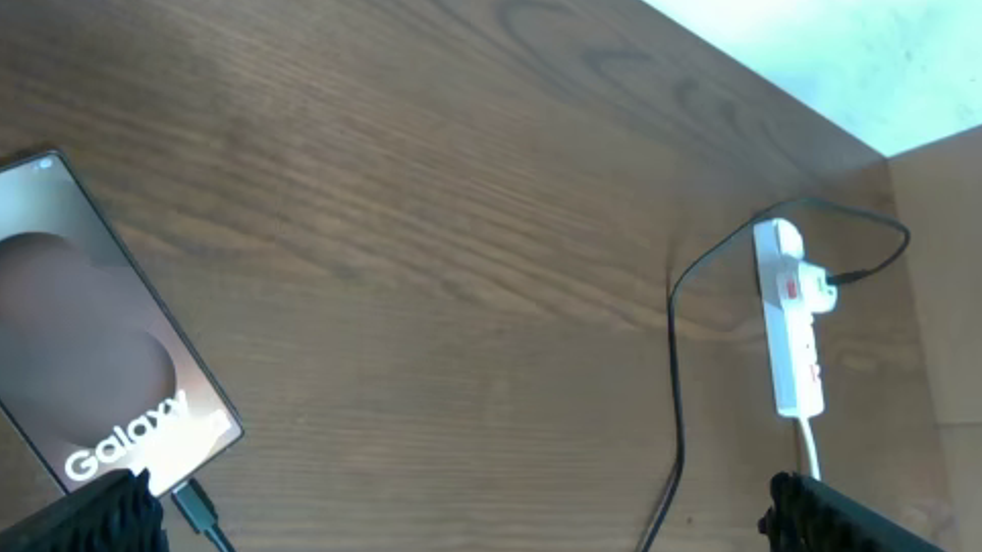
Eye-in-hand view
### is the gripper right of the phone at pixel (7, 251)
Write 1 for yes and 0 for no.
1

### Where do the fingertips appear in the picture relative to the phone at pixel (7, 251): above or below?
below

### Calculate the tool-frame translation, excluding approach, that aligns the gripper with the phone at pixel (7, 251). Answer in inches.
left by 8.1 in / down by 1.7 in

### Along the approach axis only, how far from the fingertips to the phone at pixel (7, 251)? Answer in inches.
7.5 in

